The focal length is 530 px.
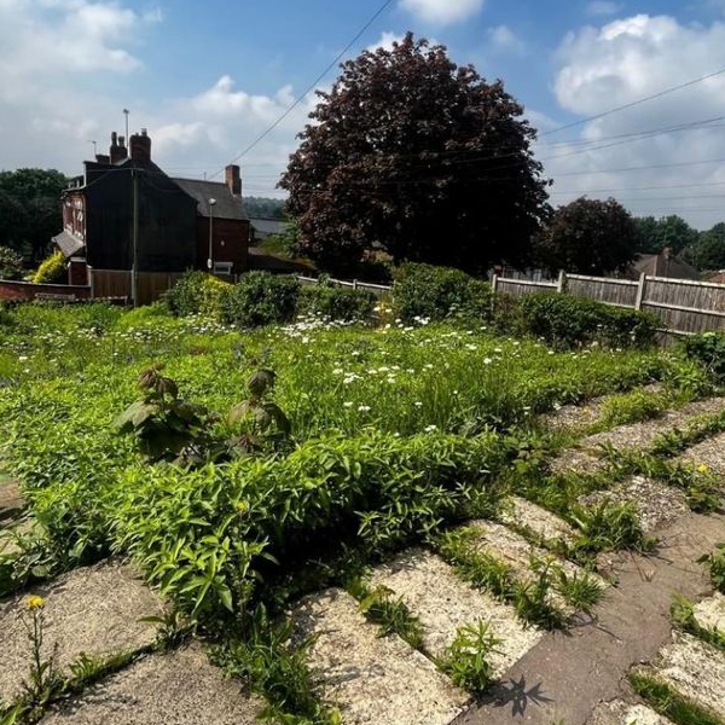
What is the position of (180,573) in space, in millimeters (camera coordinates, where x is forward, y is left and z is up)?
(2295, 732, -857)

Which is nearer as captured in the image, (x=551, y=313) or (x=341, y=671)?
(x=341, y=671)

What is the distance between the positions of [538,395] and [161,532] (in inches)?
147

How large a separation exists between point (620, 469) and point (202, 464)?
2827mm

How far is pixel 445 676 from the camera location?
6.70 ft

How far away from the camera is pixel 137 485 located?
2.95m

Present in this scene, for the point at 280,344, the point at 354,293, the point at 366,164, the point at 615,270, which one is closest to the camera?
the point at 280,344

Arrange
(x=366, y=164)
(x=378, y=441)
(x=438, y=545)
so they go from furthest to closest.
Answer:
(x=366, y=164), (x=378, y=441), (x=438, y=545)

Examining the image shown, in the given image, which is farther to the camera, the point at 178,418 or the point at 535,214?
the point at 535,214

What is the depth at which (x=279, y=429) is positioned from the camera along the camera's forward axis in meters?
3.18

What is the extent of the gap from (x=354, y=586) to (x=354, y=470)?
24.6 inches

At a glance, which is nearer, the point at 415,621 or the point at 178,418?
the point at 415,621

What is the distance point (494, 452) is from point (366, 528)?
1304 mm

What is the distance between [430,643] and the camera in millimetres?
2212

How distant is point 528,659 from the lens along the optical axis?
82.4 inches

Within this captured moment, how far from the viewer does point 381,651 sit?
7.14 ft

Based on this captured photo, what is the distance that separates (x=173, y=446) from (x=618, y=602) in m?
2.39

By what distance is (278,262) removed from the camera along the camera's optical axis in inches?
1344

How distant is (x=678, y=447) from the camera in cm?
416

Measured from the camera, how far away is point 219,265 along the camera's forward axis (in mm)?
31506

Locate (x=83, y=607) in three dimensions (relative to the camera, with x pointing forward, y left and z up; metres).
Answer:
(2.53, 1.22, -1.08)

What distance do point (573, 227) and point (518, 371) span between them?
31127 millimetres

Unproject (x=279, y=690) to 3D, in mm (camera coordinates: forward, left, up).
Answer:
(1968, 283, -1157)
